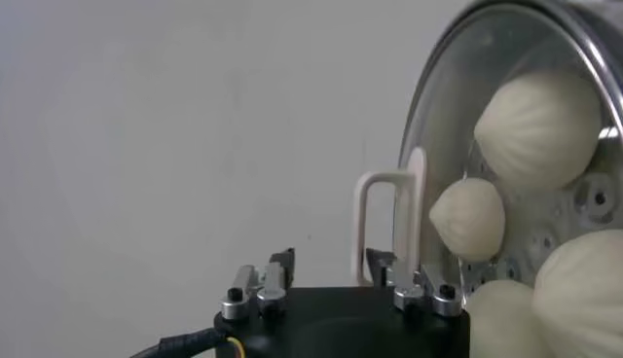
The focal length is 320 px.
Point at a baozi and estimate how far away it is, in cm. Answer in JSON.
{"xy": [537, 126], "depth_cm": 19.3}
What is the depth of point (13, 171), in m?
0.541
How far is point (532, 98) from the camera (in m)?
0.196
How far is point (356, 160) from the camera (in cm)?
52.7
